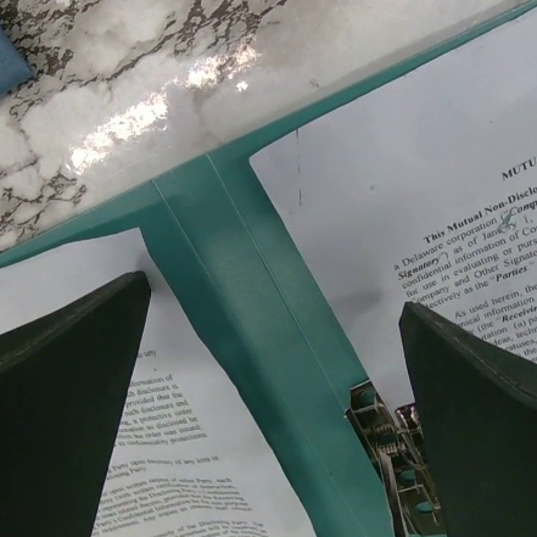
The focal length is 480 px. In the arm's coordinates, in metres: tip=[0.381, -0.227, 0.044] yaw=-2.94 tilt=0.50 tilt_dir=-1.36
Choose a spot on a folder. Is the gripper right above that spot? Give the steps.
Folder: at (199, 212)
Where the gripper would land: (269, 281)
Offset right in the image: about -0.023 m
Offset up in the image: about 0.026 m
Image right, in the arm's axes = (cos(yaw), sin(yaw)) = (cos(-2.94), sin(-2.94)) = (-0.980, -0.200)
Image up, in the arm's axes = (-sin(yaw), cos(yaw)) = (0.200, -0.980)
Move = offset right * image right + offset up * image up = -0.023 * (-0.980, -0.200) + 0.026 * (0.200, -0.980) = (0.028, -0.021) m
Goal = tip + move = (0.381, -0.227) + (0.028, -0.021) = (0.409, -0.248) m
Distance to move = sqrt(0.028^2 + (-0.021)^2) = 0.035 m
Lined up (within 0.02 m)? 0.035 >= 0.02, so no
